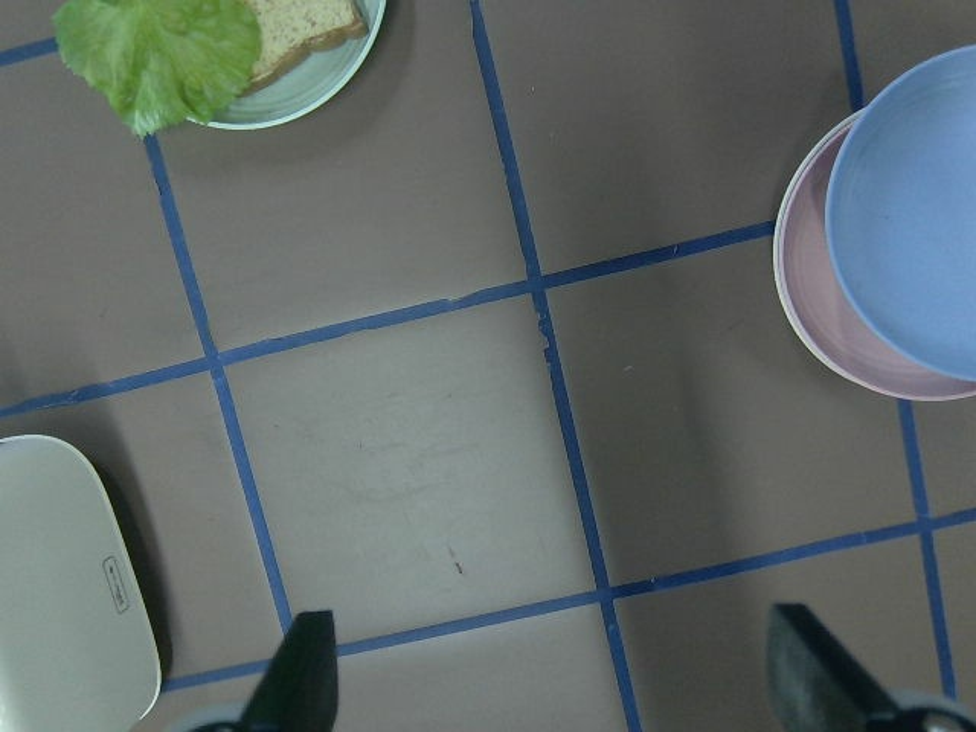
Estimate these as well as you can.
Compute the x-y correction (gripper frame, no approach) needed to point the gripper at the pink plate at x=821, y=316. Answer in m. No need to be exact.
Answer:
Right: 0.21 meters; up: 0.06 meters
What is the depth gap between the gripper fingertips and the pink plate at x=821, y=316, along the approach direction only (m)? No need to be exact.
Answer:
0.34 meters
